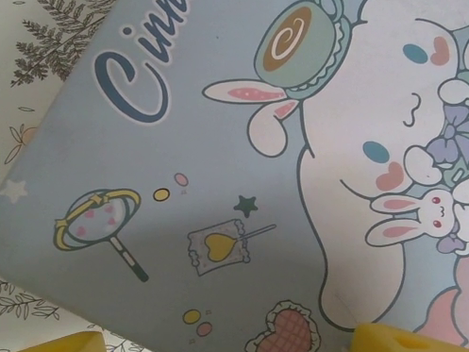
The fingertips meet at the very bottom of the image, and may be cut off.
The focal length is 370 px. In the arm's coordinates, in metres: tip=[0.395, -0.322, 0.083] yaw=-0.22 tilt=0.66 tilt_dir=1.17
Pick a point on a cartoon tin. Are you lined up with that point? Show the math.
Cartoon tin: pixel (229, 175)
Where the gripper would land if it went straight down: (230, 346)
Gap right in the picture ≈ -0.001 m
Gap up in the picture ≈ 0.044 m
Picture right, in the arm's axes = (cos(yaw), sin(yaw)) = (cos(-0.22), sin(-0.22)) = (0.976, -0.218)
Picture up, in the arm's axes = (-sin(yaw), cos(yaw)) = (0.218, 0.976)
Move = gap right × picture right + gap up × picture up = -0.001 × (0.976, -0.218) + 0.044 × (0.218, 0.976) = (0.009, 0.043) m
Target = tip + move = (0.395, -0.322) + (0.009, 0.043) = (0.404, -0.279) m
Length of the move = √(0.009² + 0.043²) = 0.044 m
Lined up (within 0.02 m)? 0.044 ≥ 0.02, so no
